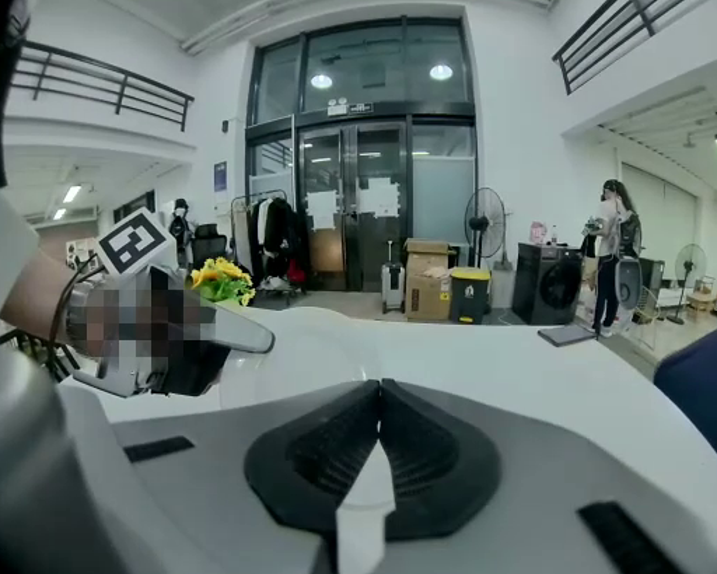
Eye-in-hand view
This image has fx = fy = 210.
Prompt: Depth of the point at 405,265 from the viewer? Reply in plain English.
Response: From the lens, the point at 405,265 is about 2.77 m away.

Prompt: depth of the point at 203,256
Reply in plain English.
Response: Measured from the camera, the point at 203,256 is 2.25 m away.

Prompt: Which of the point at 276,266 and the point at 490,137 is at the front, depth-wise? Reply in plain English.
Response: Of the point at 276,266 and the point at 490,137, the camera is closer to the point at 490,137.

